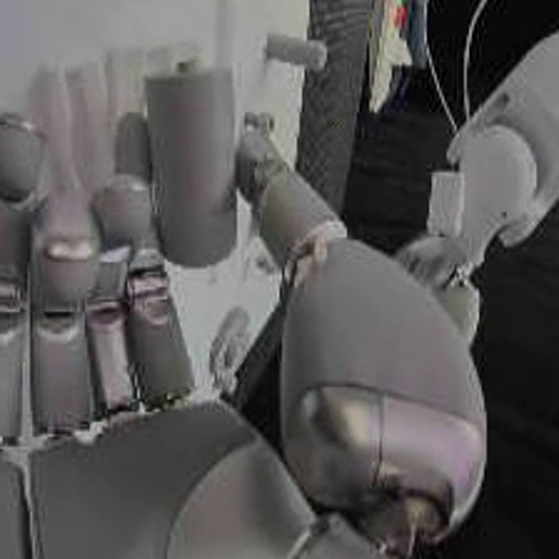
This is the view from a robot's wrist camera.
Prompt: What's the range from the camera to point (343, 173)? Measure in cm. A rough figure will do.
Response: About 62 cm

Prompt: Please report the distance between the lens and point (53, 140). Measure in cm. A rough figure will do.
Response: About 10 cm

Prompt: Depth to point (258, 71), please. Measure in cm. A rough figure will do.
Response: About 22 cm

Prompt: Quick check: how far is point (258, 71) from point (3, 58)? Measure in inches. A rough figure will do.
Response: About 7 in

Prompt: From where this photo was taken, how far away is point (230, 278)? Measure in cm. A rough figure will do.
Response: About 30 cm

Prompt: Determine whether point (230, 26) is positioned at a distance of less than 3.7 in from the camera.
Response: Nope

